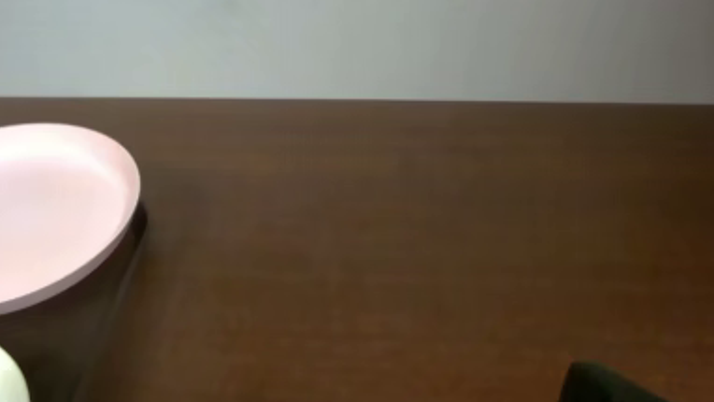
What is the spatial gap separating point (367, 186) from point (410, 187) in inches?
1.29

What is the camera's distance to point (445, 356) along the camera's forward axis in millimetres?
339

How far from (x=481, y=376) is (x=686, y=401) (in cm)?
9.7

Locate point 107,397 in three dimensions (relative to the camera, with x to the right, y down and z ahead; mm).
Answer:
(-125, 98, 293)

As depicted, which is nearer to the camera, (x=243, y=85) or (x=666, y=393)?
(x=666, y=393)

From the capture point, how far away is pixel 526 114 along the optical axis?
23.96 inches

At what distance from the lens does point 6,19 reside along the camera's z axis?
0.55 metres

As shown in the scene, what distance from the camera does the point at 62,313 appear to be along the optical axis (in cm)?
33.8

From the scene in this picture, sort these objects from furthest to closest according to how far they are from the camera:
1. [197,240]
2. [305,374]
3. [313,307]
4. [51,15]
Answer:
[51,15], [197,240], [313,307], [305,374]

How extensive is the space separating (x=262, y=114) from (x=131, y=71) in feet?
0.48

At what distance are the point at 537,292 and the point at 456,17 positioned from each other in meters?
0.30

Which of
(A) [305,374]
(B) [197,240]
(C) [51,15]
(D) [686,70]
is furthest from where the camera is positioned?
(D) [686,70]

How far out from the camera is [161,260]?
38.6 centimetres

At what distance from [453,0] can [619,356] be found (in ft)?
1.17

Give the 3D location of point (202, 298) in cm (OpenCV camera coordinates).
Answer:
(-9.3, 5.9, 36.0)

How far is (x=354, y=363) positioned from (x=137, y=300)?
13.4 cm

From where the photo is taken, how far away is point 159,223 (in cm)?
42.0

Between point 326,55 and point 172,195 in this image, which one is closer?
point 172,195

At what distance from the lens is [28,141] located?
43.1 cm

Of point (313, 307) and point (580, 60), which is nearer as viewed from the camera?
point (313, 307)

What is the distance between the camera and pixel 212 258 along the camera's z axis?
391 millimetres

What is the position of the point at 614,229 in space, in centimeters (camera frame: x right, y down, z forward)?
(17.4, 1.8, 45.1)

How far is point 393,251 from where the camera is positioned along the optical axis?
412 millimetres
